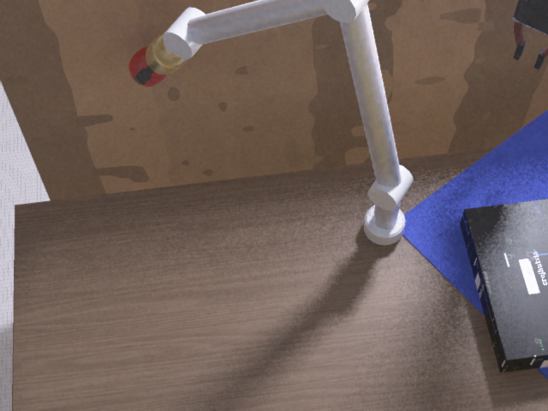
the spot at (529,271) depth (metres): 1.63
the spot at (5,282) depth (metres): 2.73
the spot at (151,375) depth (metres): 1.60
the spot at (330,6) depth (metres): 1.29
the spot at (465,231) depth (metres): 1.71
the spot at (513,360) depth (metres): 1.54
